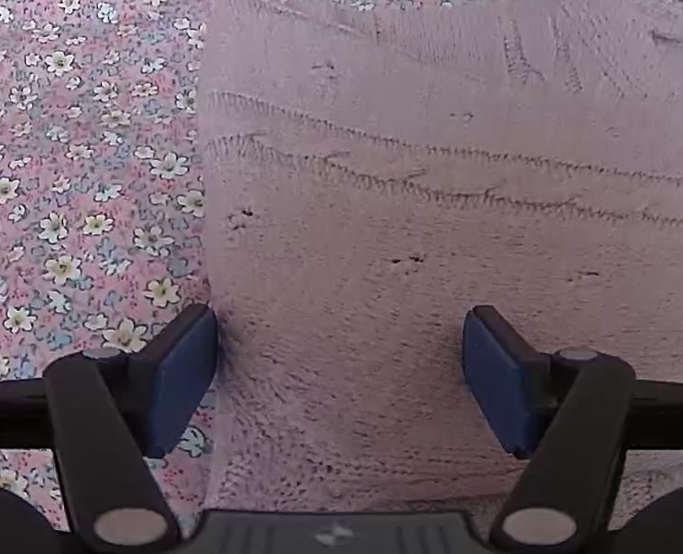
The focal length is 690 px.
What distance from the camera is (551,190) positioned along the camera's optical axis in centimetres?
19.3

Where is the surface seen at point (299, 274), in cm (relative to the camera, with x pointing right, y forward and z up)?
(-1.0, 17.0, 0.1)

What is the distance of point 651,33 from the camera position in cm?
25.2

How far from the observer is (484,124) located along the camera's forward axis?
21.0 centimetres

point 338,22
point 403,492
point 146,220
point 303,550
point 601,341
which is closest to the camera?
point 303,550

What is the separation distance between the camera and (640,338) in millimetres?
163

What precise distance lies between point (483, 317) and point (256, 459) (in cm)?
5.8

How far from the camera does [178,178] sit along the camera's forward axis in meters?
0.210

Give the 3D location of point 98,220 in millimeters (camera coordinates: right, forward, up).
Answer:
(-73, 201, 16)

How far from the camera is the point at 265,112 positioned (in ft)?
0.678

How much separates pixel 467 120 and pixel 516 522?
0.164m

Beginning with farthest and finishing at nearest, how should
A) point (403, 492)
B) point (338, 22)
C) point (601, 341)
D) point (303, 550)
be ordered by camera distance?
point (338, 22) → point (601, 341) → point (403, 492) → point (303, 550)

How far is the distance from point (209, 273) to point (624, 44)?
18.3cm

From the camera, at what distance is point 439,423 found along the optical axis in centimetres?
15.0

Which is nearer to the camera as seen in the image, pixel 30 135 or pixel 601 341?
pixel 601 341

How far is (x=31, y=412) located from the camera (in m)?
0.092

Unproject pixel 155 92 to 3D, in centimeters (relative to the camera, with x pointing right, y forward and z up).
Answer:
(-6.7, 23.4, 6.4)

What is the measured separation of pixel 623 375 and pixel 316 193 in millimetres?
109

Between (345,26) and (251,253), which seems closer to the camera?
(251,253)

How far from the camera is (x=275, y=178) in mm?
190

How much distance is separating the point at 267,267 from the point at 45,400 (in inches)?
3.50

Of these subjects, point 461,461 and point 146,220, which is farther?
point 146,220

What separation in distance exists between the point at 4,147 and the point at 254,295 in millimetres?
121
